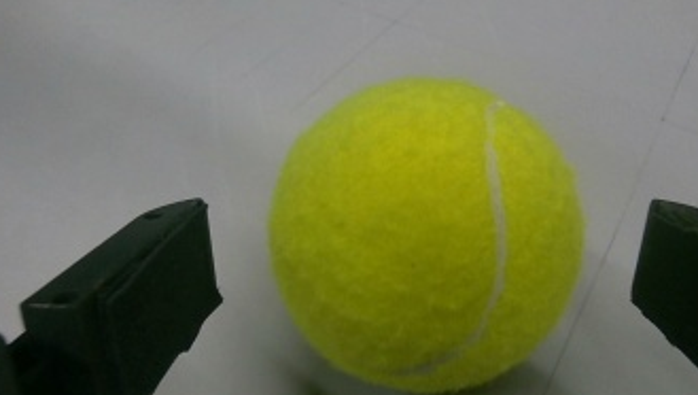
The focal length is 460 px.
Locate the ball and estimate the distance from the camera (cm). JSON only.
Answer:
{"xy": [427, 232], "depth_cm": 7.0}

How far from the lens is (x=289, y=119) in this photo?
17.4cm

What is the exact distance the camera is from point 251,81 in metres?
0.189

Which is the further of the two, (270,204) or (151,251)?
(270,204)

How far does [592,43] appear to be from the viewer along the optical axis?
0.194m

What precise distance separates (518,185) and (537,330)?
1.04 inches

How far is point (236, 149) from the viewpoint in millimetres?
167

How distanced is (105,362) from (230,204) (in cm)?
8.9

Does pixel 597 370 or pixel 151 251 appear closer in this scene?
pixel 151 251

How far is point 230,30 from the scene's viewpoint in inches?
8.36

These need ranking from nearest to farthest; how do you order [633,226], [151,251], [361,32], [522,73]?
[151,251] < [633,226] < [522,73] < [361,32]

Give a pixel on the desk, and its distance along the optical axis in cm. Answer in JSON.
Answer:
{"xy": [147, 79], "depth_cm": 19.4}

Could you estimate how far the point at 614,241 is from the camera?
5.29 inches

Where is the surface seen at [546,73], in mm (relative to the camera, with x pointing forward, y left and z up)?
(184, -81, 51)

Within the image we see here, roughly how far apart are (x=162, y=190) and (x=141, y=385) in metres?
0.096

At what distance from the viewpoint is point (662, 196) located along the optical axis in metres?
0.143

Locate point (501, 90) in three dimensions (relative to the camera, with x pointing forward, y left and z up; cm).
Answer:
(17.8, -6.1, 4.2)

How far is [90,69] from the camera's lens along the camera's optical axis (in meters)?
0.200
